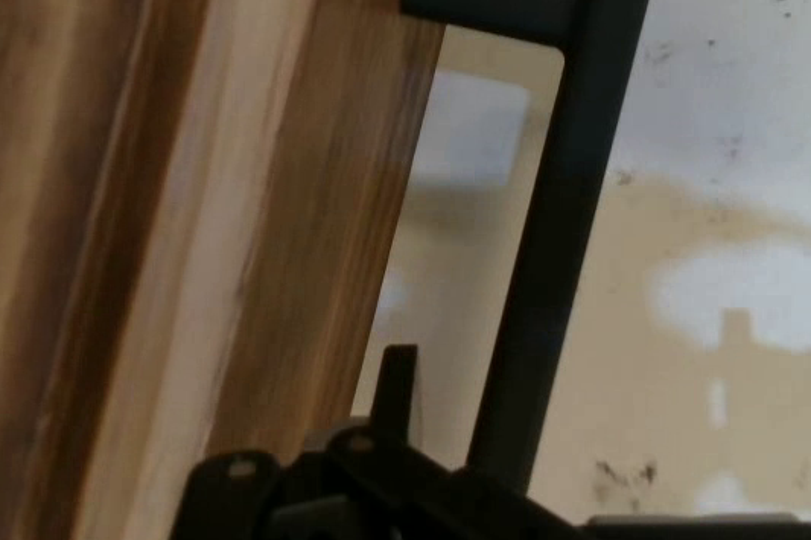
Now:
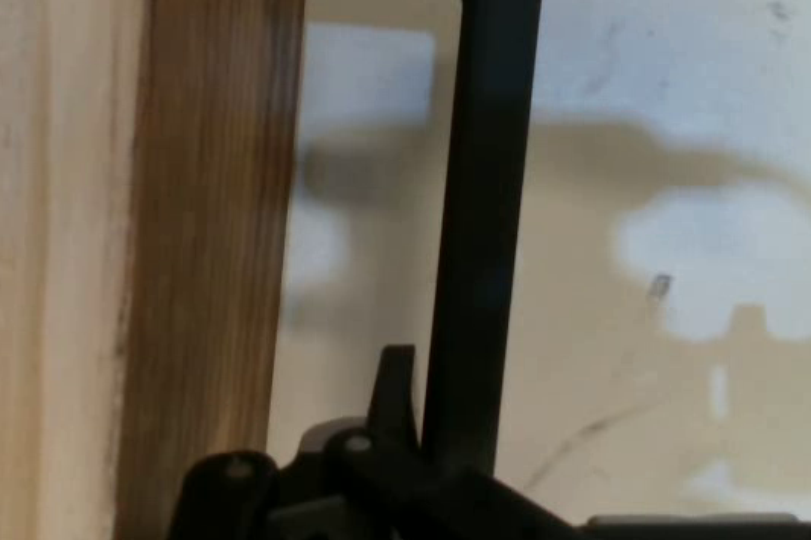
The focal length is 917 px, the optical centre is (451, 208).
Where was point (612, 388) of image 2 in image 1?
out of view
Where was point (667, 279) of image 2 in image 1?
out of view
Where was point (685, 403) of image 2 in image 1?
out of view
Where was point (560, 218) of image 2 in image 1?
out of view
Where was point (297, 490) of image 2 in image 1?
on the gripper
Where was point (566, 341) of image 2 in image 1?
out of view
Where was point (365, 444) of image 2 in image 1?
on the gripper
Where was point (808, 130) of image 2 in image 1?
out of view
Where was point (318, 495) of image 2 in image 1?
on the gripper
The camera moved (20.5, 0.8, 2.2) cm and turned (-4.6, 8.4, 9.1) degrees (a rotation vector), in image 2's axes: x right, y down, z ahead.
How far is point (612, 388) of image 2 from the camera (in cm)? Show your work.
Match in image 1: out of view, so can't triangulate
Depth ≈ 24.3 cm
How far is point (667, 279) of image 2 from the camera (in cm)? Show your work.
Match in image 1: out of view, so can't triangulate
Depth ≈ 24.0 cm
